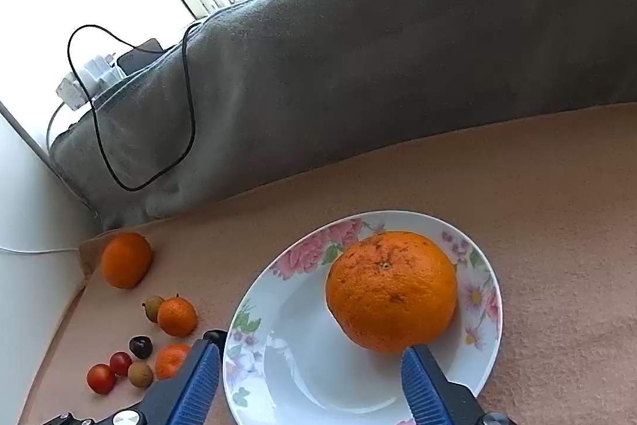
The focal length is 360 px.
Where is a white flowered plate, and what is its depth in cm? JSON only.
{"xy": [322, 404], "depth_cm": 21.0}
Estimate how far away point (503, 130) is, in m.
0.270
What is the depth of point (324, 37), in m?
0.246
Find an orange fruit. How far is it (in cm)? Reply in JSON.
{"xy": [391, 289], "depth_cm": 17.7}
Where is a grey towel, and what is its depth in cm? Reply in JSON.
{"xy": [473, 23], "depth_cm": 21.1}
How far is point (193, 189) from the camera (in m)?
0.403
